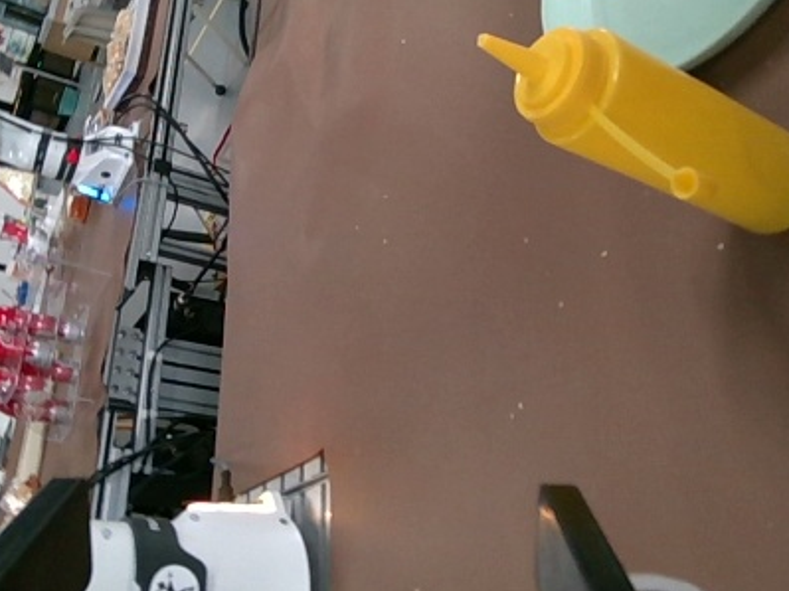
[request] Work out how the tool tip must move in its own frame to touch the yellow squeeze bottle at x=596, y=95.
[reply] Right: 3.7 in; up: 3.6 in; forward: 5.1 in
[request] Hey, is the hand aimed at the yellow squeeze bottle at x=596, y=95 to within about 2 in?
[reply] Nope
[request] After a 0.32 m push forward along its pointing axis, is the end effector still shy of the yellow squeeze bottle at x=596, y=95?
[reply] Nope
